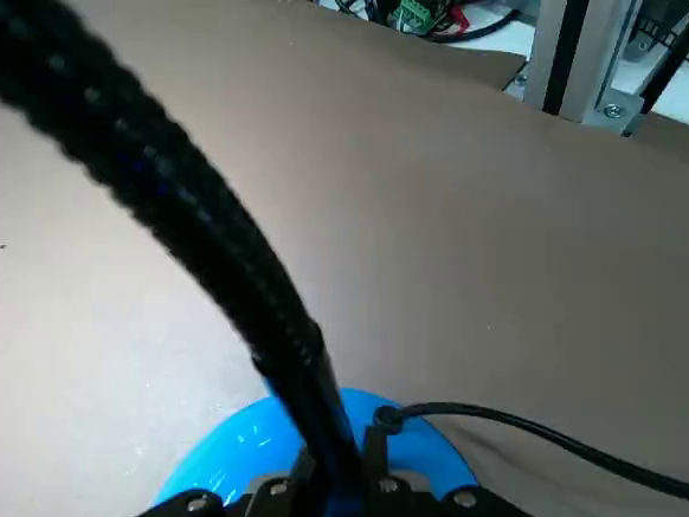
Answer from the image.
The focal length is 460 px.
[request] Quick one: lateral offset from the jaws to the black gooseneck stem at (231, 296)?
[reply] left by 1.0 centimetres
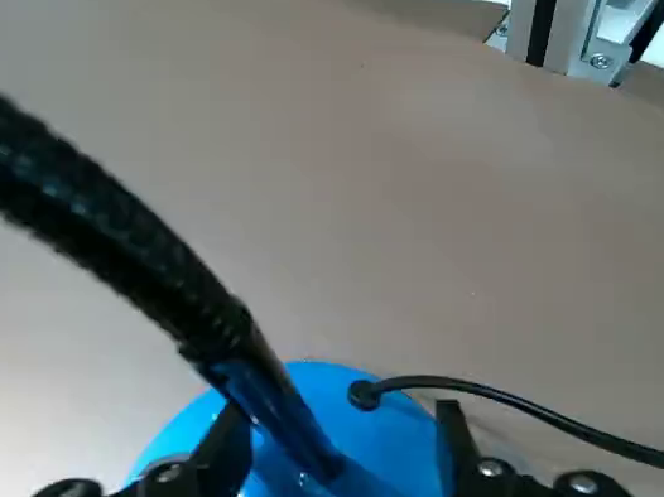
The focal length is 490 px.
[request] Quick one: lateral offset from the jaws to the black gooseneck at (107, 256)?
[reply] left by 1.6 centimetres
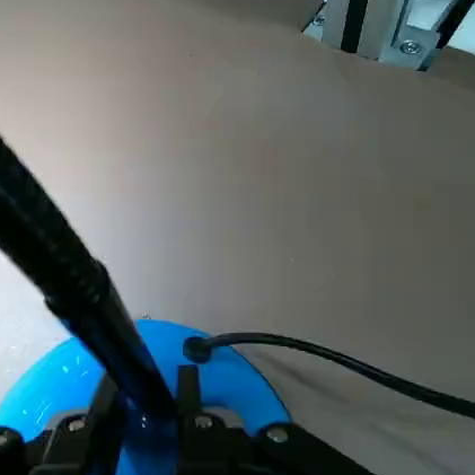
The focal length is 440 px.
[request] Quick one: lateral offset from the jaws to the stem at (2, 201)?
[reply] left by 1.4 centimetres
